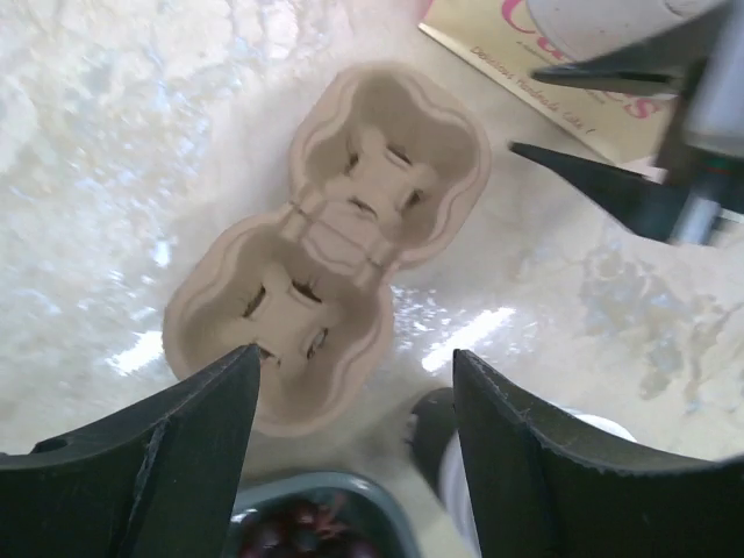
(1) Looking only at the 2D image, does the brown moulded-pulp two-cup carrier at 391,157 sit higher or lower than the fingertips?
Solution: higher
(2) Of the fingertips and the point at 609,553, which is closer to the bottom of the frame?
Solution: the point at 609,553
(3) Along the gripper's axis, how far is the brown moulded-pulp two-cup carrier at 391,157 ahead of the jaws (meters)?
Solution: 0.174 m
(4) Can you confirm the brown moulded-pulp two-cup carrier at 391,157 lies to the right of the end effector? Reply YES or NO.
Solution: YES
